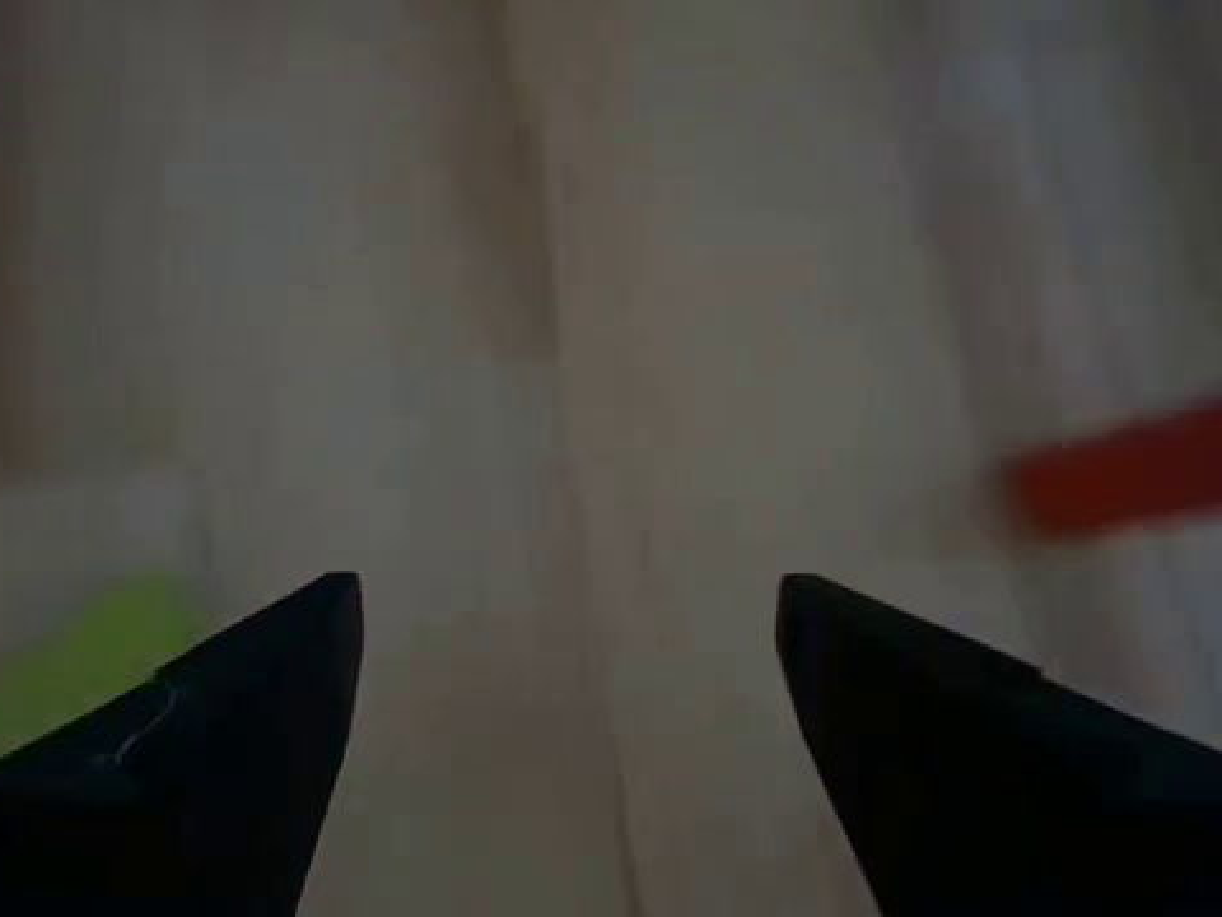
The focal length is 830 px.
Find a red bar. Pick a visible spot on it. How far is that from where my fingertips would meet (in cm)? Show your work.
Where the fingertips would meet: at (578, 601), depth ≈ 10.9 cm
Red bar: at (1207, 459), depth ≈ 16.9 cm
Ahead = object depth − fingertip depth = 16.9 − 10.9 = 6.0 cm
Right of the fingertips ≈ 13.6 cm
Down from the fingertips ≈ -1.9 cm
Total distance = √(ahead² + right² + down²) = √(6.0² + 13.6² + (-1.9)²) = 15.0 cm
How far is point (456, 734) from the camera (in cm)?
18.4
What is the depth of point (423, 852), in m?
0.18
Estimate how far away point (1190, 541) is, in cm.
22.3
